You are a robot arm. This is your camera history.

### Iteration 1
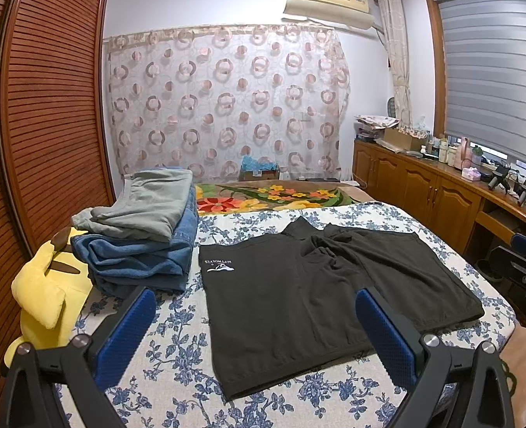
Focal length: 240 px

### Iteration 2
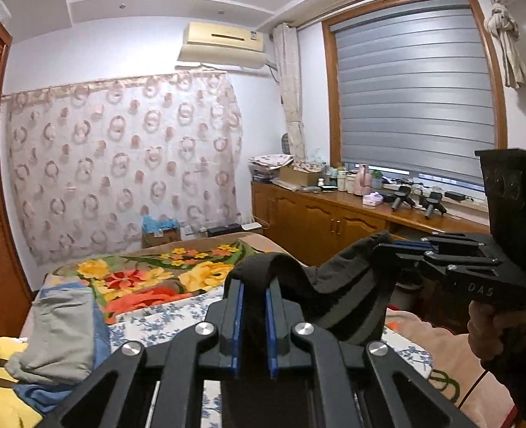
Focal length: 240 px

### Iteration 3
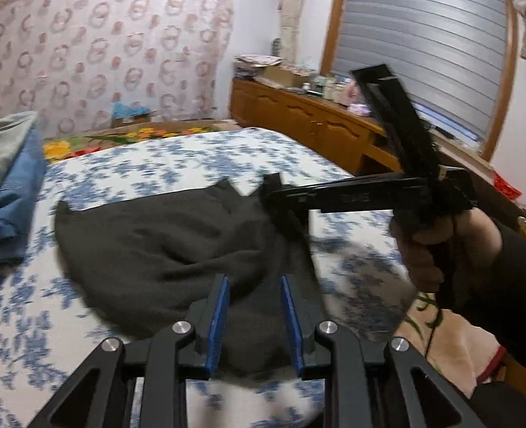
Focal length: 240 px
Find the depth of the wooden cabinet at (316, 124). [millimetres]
About 1504 millimetres.
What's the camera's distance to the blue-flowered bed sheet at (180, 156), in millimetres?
About 382 millimetres.
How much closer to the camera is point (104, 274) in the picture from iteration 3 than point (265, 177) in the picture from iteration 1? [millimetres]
1882 millimetres.
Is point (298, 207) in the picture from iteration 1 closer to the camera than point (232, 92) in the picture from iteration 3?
Yep.
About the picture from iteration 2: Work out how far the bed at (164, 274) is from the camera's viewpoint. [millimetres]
About 1169 millimetres.
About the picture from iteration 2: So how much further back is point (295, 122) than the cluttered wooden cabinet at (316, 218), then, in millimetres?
About 409 millimetres.
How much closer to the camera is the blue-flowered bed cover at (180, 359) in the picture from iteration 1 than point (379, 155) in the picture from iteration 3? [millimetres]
1003 millimetres.
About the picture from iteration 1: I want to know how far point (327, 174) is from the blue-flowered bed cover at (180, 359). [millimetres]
About 2305 millimetres.
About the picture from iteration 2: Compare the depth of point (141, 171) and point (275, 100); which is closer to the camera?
Point (141, 171).
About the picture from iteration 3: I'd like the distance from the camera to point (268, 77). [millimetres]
About 1786 millimetres.
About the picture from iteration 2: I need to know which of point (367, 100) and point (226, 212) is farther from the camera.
Point (226, 212).
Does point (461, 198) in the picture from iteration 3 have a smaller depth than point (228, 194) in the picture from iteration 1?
Yep.
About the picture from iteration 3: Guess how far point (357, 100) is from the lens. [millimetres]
About 1469 millimetres.
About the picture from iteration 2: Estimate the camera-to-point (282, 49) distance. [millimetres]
About 2000 millimetres.
